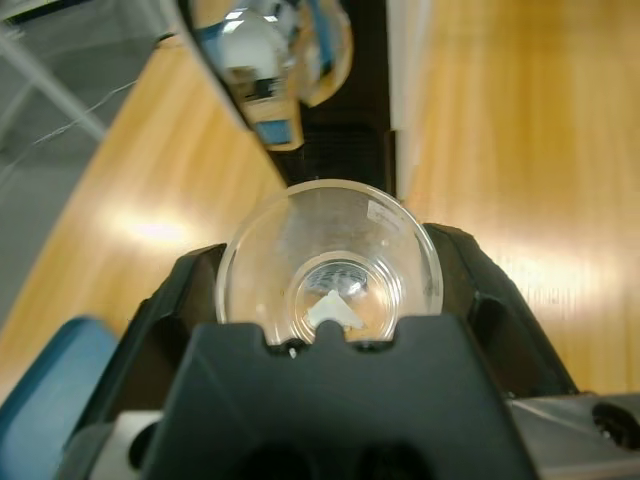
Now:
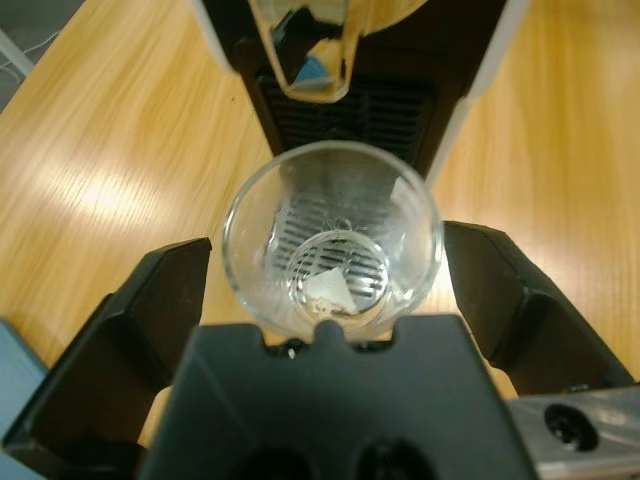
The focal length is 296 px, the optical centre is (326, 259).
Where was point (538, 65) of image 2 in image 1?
[505, 78]
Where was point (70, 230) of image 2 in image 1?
[141, 254]
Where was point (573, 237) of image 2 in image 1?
[535, 222]
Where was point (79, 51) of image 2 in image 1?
[139, 117]
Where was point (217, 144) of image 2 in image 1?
[243, 178]
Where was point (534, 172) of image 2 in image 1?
[500, 171]
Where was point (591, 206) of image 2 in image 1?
[553, 194]
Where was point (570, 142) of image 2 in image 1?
[533, 141]
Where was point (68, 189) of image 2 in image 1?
[139, 223]
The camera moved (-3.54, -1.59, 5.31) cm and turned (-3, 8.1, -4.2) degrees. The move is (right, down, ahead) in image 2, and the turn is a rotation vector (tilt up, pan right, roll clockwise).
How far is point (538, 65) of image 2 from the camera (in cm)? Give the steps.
Same point in image 1: (505, 78)
Lens distortion: small
Without the rotation = (505, 78) rotated by (3, -8.1, 4.2) degrees = (469, 82)
Disparity in x = 469 - 538 = -69 px
Pixels from centre = 469 - 326 = 143 px
Depth = (focal length · move right - pixels from centre · move ahead) / disparity = (296 · (-3.54) - 143 · 5.31) / (-69) = (-1047.84 - 759.33) / (-69) = -1807.17 / (-69) = 26.2 cm
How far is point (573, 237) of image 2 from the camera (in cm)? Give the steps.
Same point in image 1: (535, 222)
Lens distortion: small
Without the rotation = (535, 222) rotated by (3, -8.1, 4.2) degrees = (481, 223)
Disparity in x = 481 - 573 = -92 px
Pixels from centre = 481 - 326 = 155 px
Depth = (focal length · move right - pixels from centre · move ahead) / disparity = (296 · (-3.54) - 155 · 5.31) / (-92) = (-1047.84 - 823.05) / (-92) = -1870.89 / (-92) = 20.3 cm
